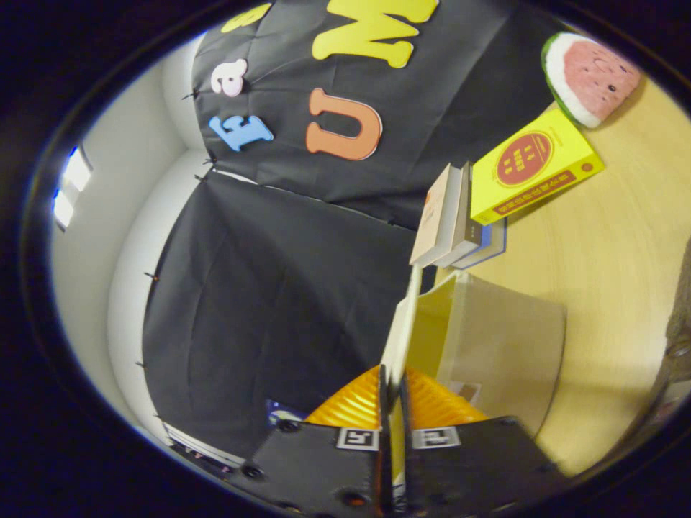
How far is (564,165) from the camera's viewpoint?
179 millimetres

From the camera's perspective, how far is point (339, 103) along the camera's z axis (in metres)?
0.625

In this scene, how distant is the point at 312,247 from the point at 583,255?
105.5 cm

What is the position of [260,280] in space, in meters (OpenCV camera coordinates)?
(-0.436, 0.121, 1.112)

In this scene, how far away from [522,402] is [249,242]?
4.215 ft

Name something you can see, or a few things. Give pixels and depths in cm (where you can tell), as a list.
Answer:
- translucent storage box (499, 346): 14.1 cm
- red round emblem (531, 170): 25.0 cm
- bright light fitting (71, 188)
- light wooden table (620, 251)
- plush watermelon slice (589, 75)
- white wall (116, 215)

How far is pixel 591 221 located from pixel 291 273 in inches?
44.74

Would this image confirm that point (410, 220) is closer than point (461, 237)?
No

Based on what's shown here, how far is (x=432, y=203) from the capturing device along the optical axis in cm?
54.6

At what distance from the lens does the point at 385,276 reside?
3.374 ft

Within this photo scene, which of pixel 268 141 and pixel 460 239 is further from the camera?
pixel 268 141

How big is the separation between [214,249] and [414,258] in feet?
3.671

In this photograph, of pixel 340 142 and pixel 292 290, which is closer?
pixel 340 142

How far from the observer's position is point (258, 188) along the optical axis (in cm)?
126.4

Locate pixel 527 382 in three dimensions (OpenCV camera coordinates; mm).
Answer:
(154, 131, 129)

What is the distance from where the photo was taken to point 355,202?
108.8cm

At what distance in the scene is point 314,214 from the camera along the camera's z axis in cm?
115.8

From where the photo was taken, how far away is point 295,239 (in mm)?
1150
